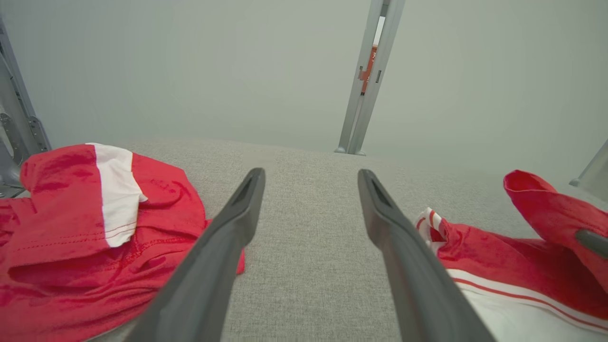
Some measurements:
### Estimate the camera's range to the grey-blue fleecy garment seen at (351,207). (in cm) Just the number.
grey-blue fleecy garment not visible

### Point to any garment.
(499,266)

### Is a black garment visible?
no

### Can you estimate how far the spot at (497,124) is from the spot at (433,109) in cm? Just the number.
24.0

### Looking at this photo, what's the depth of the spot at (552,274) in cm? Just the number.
23.2

